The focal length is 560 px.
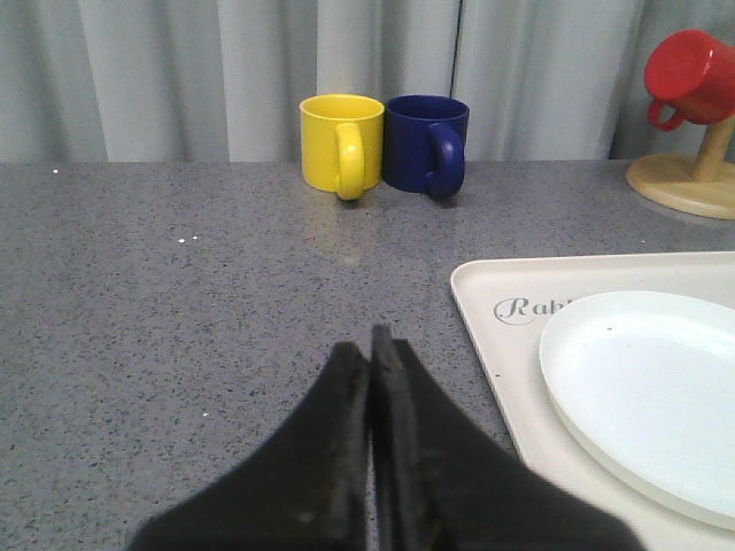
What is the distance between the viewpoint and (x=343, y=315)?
41.0 cm

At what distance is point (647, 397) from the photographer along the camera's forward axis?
0.34m

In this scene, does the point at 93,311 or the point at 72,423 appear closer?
the point at 72,423

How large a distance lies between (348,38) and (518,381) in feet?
1.34

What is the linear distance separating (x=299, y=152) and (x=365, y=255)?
9.52 inches

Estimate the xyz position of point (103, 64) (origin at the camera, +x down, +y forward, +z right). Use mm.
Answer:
(-193, 591, -276)

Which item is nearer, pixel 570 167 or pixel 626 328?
pixel 626 328

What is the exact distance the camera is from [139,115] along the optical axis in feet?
2.06

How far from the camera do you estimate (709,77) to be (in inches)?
19.56

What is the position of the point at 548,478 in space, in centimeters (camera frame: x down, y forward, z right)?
(11.9, 29.7, 9.4)

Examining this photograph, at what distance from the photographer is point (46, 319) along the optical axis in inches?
15.57

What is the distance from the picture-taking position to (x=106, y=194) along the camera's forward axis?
1.874ft

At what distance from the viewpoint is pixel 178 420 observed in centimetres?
32.1

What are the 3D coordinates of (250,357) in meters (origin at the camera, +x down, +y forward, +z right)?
(0.070, 0.368, -0.077)

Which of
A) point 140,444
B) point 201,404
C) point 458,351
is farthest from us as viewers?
point 458,351

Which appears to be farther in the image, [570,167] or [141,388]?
[570,167]

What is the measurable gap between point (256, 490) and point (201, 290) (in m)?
0.38

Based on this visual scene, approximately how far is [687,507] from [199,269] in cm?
36.1

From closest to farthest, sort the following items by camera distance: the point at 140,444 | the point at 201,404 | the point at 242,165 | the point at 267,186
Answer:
the point at 140,444 < the point at 201,404 < the point at 267,186 < the point at 242,165

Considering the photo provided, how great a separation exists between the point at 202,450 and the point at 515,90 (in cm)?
53.4

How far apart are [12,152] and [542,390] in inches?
24.27

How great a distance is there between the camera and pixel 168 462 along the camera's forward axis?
298mm

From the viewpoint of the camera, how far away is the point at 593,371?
1.195 feet
